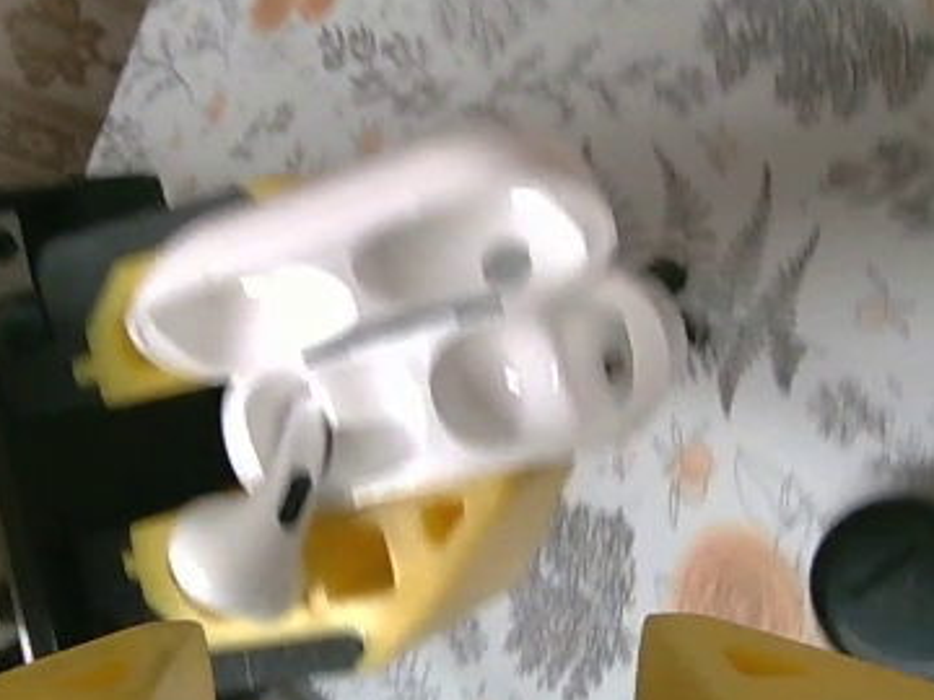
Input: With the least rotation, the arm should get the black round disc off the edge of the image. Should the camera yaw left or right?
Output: left
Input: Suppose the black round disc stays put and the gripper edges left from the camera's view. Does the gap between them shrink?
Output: no
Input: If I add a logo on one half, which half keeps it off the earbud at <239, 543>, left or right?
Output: right
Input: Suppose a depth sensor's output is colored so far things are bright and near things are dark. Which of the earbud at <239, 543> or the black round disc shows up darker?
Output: the earbud
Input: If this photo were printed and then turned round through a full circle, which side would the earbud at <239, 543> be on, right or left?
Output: left
